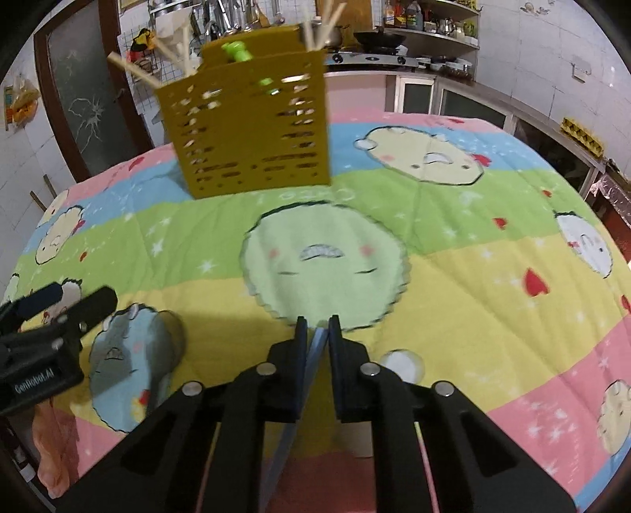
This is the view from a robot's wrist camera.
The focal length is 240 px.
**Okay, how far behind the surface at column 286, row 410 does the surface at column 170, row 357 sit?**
approx. 0.063 m

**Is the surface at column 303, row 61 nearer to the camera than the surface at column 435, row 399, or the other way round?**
the surface at column 435, row 399

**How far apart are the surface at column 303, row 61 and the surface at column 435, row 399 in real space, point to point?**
approx. 0.218 m

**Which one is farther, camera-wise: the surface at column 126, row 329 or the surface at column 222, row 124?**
the surface at column 222, row 124

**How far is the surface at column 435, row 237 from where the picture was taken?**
approx. 0.168 m

